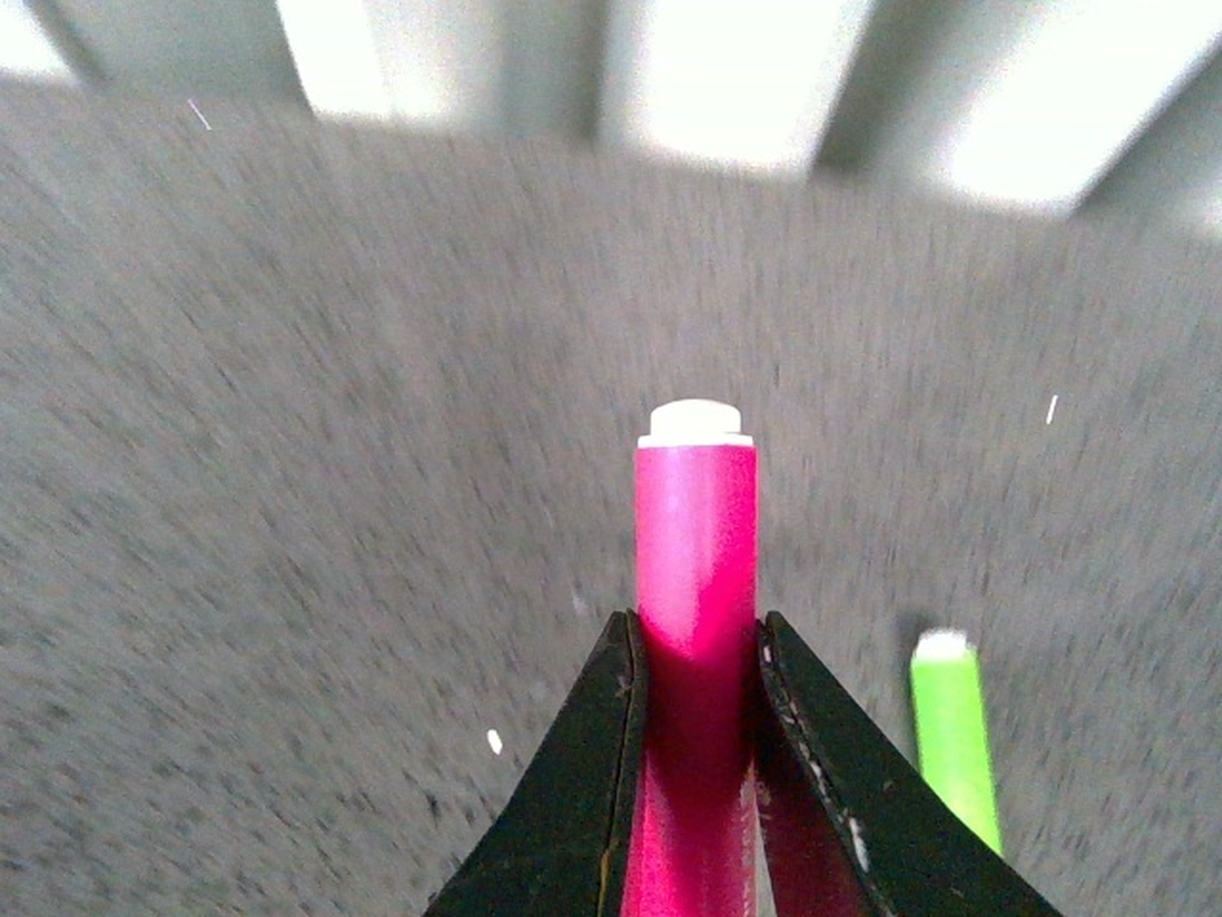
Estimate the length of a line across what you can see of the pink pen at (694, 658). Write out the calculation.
True size ≈ 1.2 cm
Edge pixels: (650, 658), (753, 660)
Size in the image = √((753 − 650)² + (660 − 658)²) = 103 px
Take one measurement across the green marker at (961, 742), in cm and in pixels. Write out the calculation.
True size ≈ 1.7 cm
Edge pixels: (920, 748), (986, 740)
Size in the image = √((986 − 920)² + (748 − 740)²) = 66 px
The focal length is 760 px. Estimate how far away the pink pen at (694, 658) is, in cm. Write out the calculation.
Distance = focal length × true size / size in the image = 760 × 1.2 / 103 = 8.9 cm
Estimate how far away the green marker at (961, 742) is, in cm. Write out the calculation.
Distance = focal length × true size / size in the image = 760 × 1.7 / 66 = 19.6 cm
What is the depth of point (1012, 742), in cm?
21.3
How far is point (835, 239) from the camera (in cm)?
29.0
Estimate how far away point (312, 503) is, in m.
0.222
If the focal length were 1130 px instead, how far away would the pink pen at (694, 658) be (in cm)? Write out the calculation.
Distance = focal length × true size / size in the image = 1130 × 1.2 / 103 = 13.2 cm
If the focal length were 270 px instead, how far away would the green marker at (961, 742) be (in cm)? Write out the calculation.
Distance = focal length × true size / size in the image = 270 × 1.7 / 66 = 7.0 cm
